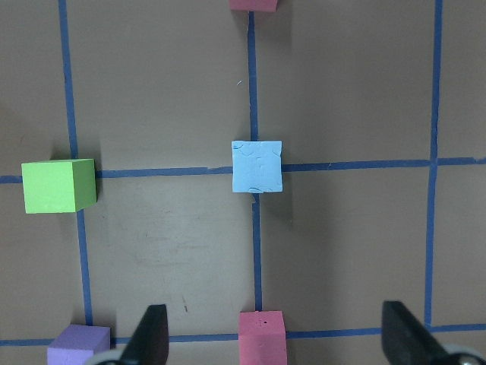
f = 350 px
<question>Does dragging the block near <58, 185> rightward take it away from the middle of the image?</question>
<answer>No</answer>
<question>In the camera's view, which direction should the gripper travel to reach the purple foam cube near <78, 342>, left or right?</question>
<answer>Left</answer>
